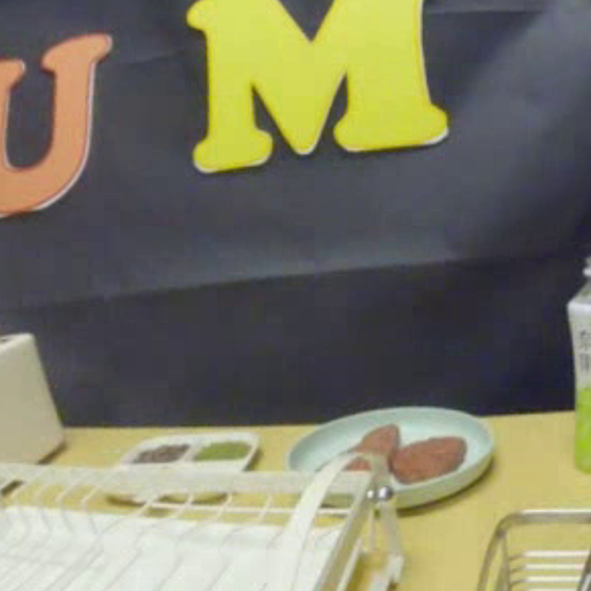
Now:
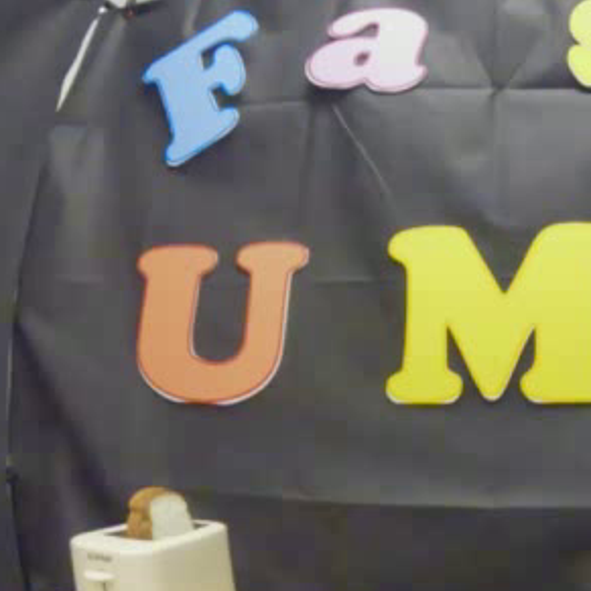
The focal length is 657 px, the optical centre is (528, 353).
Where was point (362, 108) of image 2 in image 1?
out of view
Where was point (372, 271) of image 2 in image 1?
[173, 44]
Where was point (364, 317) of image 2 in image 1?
[167, 91]
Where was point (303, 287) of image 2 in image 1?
[106, 74]
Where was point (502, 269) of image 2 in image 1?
[308, 18]
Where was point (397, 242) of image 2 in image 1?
[196, 10]
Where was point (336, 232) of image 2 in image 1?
[138, 16]
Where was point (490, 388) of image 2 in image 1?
[302, 142]
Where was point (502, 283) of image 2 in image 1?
[309, 32]
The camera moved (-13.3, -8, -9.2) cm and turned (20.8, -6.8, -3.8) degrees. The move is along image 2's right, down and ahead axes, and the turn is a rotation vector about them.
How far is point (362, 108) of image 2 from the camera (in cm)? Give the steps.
Match in image 1: out of view, so can't triangulate
Depth ≈ 101.4 cm
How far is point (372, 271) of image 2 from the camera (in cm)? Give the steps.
Match in image 1: (173, 44)
Lens distortion: too large to triangulate
Depth ≈ 98.0 cm
